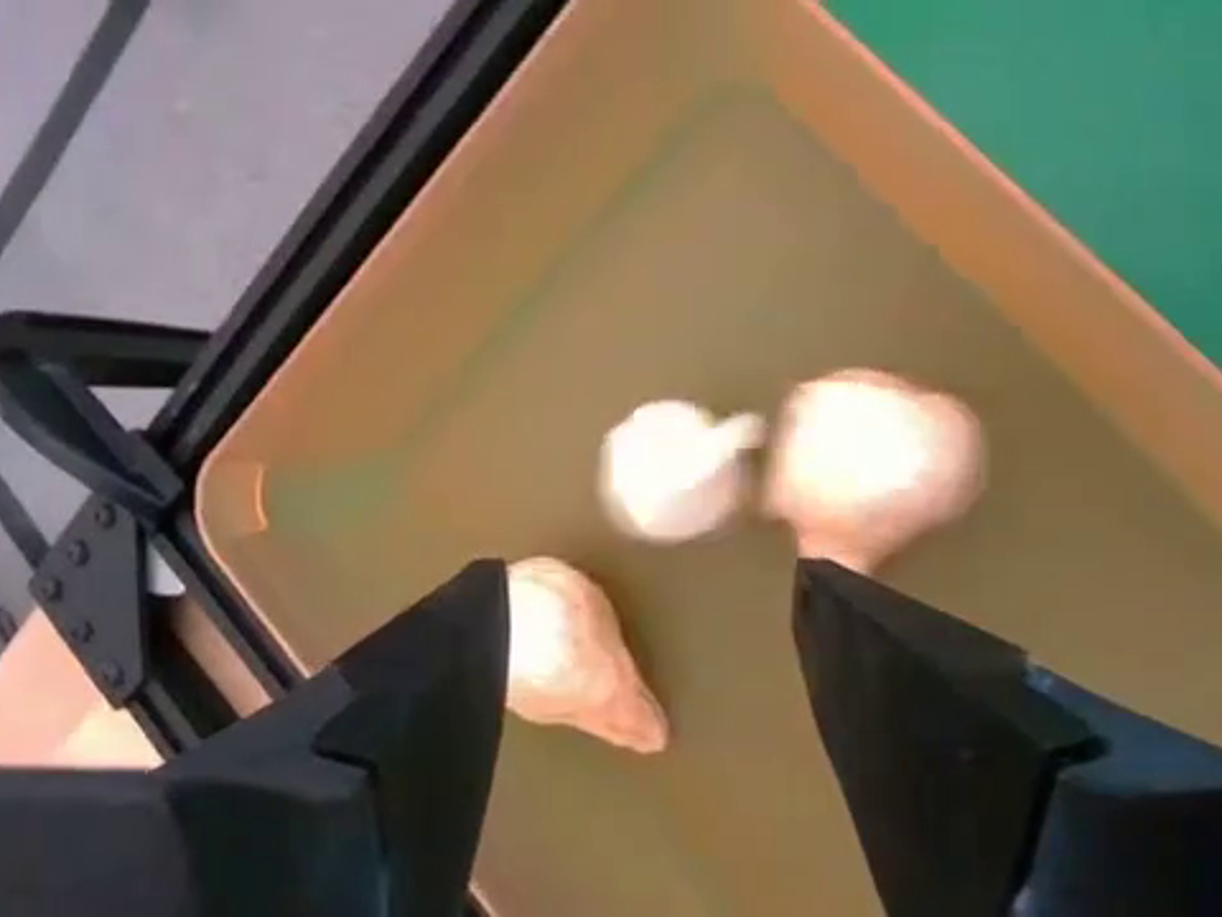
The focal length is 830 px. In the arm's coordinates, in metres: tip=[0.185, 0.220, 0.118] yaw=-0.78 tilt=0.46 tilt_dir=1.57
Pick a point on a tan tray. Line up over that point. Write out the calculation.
Tan tray: pixel (706, 227)
Where the gripper would land: (764, 523)
Gap right in the picture ≈ -0.014 m
Gap up in the picture ≈ 0.080 m
Picture right, in the arm's axes = (cos(yaw), sin(yaw)) = (cos(-0.78), sin(-0.78)) = (0.711, -0.703)
Picture up, in the arm's axes = (-sin(yaw), cos(yaw)) = (0.703, 0.711)
Move = gap right * picture right + gap up * picture up = -0.014 * (0.711, -0.703) + 0.080 * (0.703, 0.711) = (0.046, 0.067) m
Goal = tip + move = (0.185, 0.220) + (0.046, 0.067) = (0.231, 0.287) m
Length of the move = sqrt(0.046^2 + 0.067^2) = 0.081 m
Lined up to begin with (within 0.02 m)? 0.081 >= 0.02, so no
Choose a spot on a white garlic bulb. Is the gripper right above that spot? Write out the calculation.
White garlic bulb: pixel (670, 485)
Where the gripper would land: (764, 523)
Gap right in the picture ≈ -0.020 m
Gap up in the picture ≈ 0.012 m
Picture right, in the arm's axes = (cos(yaw), sin(yaw)) = (cos(-0.78), sin(-0.78)) = (0.711, -0.703)
Picture up, in the arm's axes = (-sin(yaw), cos(yaw)) = (0.703, 0.711)
Move = gap right * picture right + gap up * picture up = -0.020 * (0.711, -0.703) + 0.012 * (0.703, 0.711) = (-0.006, 0.023) m
Goal = tip + move = (0.185, 0.220) + (-0.006, 0.023) = (0.179, 0.243) m
Length of the move = sqrt((-0.006)^2 + 0.023^2) = 0.024 m
Lined up (within 0.02 m)? 0.024 >= 0.02, so no
